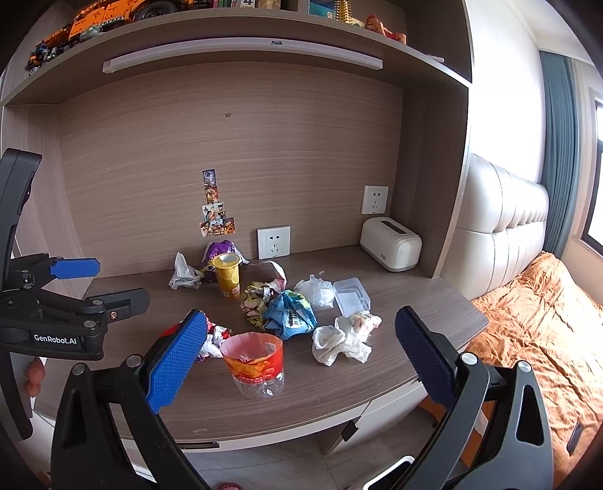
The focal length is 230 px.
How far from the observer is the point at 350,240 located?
68.7 cm

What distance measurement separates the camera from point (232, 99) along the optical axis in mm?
409

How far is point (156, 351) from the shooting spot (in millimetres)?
71

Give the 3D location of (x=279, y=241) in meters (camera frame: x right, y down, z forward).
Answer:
(-0.053, -0.017, 0.602)

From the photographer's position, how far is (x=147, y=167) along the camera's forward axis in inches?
16.18

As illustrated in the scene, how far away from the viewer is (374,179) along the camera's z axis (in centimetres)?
61.6

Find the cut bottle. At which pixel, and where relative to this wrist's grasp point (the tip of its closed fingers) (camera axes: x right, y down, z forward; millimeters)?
[254,364], offset (-53, 96, 106)

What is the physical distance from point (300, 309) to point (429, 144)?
506mm

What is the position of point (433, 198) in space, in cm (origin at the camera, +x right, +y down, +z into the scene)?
(33.9, -12.5, 50.9)

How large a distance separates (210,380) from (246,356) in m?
0.098

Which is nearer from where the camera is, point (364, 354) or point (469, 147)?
point (364, 354)

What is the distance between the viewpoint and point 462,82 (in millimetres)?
300

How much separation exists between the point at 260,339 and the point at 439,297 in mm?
438

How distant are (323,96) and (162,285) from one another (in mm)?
594

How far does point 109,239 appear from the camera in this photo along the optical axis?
44.2cm

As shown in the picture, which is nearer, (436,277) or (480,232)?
(436,277)

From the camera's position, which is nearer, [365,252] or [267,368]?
[267,368]

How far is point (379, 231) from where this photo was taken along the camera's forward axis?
1.954 ft
